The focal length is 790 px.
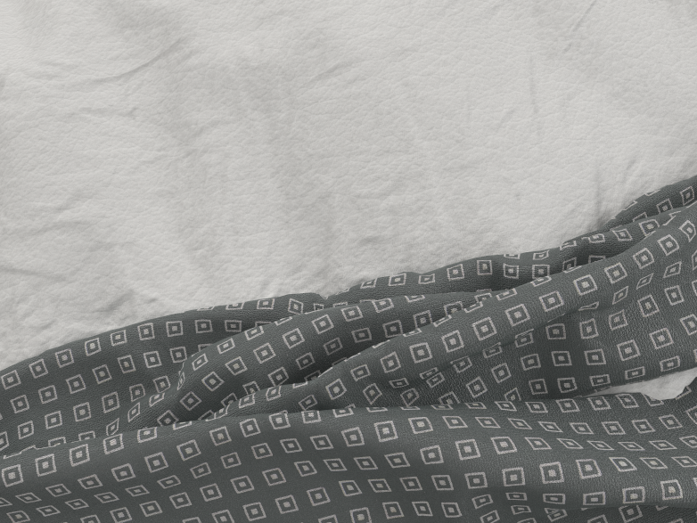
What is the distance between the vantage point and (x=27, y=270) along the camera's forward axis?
2.00 ft

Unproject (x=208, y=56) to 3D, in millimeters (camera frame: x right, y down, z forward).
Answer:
(-118, -172, 656)

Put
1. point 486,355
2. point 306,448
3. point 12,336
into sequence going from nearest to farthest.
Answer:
point 306,448 < point 486,355 < point 12,336

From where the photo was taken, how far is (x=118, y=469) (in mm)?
511

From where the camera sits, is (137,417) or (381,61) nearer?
(137,417)

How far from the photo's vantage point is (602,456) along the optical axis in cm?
50

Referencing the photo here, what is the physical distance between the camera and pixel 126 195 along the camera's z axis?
635 mm

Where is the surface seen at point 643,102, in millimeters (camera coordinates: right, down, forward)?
(238, -129, 649)

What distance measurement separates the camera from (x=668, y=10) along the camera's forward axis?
670mm

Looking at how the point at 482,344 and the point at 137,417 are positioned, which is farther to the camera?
the point at 137,417

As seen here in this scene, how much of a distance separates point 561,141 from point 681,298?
15cm

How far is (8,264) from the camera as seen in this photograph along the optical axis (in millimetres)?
614

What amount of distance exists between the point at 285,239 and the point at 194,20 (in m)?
0.21

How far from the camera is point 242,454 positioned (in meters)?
0.52

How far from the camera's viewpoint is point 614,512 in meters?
0.54

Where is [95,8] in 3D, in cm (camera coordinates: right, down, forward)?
(-22, -23, 69)

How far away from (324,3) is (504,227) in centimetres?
24

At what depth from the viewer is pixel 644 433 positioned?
0.54 metres

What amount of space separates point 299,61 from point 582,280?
0.29m

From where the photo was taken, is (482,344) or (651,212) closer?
(482,344)

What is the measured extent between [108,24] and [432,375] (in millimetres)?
420

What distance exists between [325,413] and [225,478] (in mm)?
87

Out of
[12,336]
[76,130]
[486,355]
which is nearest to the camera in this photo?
[486,355]
